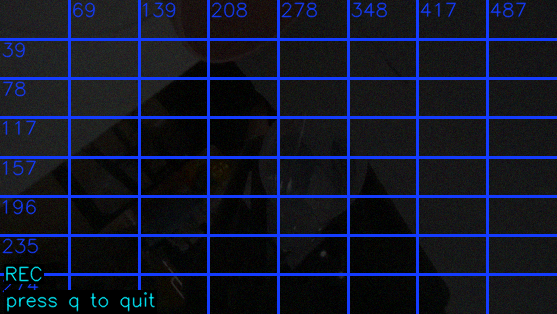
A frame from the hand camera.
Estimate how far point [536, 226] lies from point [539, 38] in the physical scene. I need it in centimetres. 23.0
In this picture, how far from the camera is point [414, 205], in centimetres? 47.0
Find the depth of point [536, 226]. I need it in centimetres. 34.4
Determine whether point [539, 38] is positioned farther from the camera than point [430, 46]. no
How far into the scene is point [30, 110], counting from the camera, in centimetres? 23.1
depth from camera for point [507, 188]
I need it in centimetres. 34.3
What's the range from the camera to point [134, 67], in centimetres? 27.7
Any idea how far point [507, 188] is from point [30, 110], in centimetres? 50.6
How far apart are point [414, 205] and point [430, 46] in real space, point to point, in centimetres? 26.2
